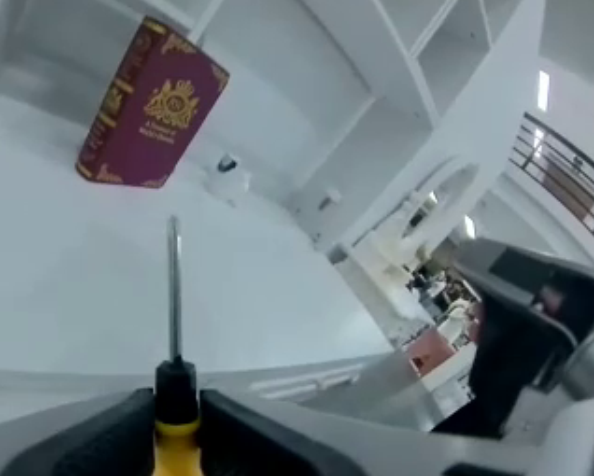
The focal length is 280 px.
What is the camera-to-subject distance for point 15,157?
0.220 m

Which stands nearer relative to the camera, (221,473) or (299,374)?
(221,473)

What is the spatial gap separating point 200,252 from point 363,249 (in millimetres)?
1364

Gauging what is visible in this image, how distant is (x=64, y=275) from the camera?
0.599 feet

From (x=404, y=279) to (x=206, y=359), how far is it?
2.081m

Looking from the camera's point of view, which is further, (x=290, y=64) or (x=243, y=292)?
(x=290, y=64)

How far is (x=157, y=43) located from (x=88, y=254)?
0.850ft

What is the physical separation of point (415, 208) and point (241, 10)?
139.4cm

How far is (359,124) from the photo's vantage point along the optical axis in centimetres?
103.0

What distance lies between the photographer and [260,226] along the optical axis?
0.702 metres

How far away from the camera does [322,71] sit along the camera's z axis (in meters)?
0.824

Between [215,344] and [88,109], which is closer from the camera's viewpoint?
[215,344]

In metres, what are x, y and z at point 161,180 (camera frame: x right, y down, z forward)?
(-0.223, -0.104, 0.437)

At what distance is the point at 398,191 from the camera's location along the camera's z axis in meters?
1.575

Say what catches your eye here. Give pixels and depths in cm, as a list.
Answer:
- white desk (28, 267): 15.6 cm

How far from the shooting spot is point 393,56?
65.8 centimetres

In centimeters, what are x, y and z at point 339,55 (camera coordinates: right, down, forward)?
(16.0, -53.9, 81.7)

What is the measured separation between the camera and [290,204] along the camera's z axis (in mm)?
1106
